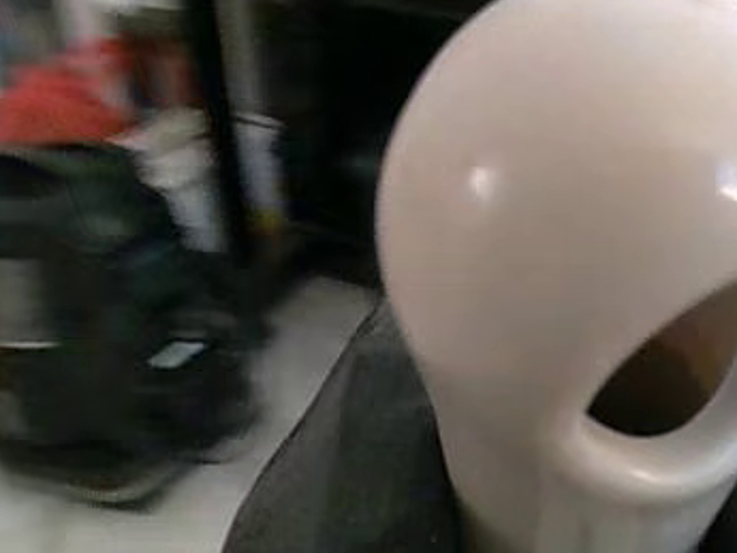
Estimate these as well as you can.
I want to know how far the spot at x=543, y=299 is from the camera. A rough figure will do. about 3 inches
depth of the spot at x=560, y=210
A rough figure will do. about 3 inches
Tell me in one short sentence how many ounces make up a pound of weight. There are 16 ounces in a pound.
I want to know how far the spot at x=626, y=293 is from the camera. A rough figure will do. about 3 inches
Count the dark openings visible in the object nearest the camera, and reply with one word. One
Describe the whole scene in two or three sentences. A glossy, rounded cream-coloured object with a dark opening fills much of the right side, with a dark grey surface or piece of material beside it. The background on the left is blurred, showing a bulky black item on a pale floor, a dark upright pole, some whitish objects and something red.
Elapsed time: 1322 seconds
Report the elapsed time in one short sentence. The elapsed time is 1322 seconds.
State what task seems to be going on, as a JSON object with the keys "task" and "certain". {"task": "unclear, possibly moving near or handling the smooth object close to the camera", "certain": false}
